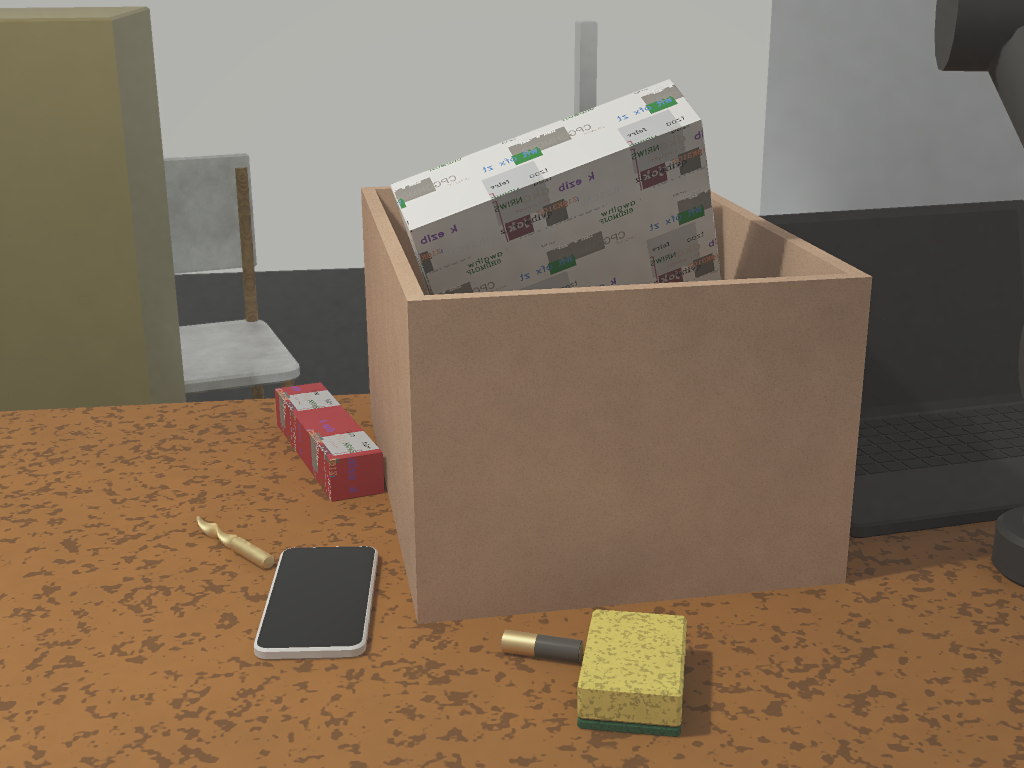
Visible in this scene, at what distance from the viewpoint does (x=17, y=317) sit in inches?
73.05

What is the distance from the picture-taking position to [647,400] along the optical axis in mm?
818

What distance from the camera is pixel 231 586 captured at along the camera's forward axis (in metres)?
0.890

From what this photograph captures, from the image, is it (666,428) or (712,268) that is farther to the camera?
(712,268)

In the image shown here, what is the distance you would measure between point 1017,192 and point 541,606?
430.5cm

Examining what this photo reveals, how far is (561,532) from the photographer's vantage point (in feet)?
2.745

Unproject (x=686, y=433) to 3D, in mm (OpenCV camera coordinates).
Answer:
(114, 32, 830)

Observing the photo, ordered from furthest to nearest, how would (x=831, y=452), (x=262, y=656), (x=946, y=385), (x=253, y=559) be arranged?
(x=946, y=385), (x=253, y=559), (x=831, y=452), (x=262, y=656)

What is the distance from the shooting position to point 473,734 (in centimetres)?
72.0

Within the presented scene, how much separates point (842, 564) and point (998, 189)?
4256 mm

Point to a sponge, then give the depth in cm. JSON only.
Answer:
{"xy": [633, 673], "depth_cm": 72.6}

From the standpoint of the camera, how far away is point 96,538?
0.964 meters

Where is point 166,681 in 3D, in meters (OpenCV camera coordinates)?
(-0.210, 0.181, 0.774)

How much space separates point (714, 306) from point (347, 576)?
0.314 m

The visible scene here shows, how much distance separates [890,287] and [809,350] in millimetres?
388

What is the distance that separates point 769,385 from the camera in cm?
83.0

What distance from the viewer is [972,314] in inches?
47.12

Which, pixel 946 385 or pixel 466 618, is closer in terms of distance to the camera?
pixel 466 618
